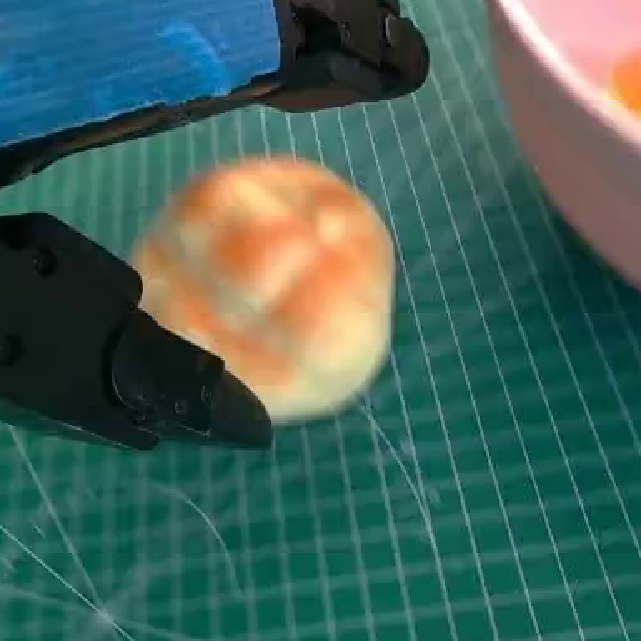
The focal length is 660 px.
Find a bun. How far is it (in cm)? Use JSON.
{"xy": [267, 278], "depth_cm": 15.9}
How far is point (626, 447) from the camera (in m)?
0.17
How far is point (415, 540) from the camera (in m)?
0.17
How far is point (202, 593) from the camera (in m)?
0.17
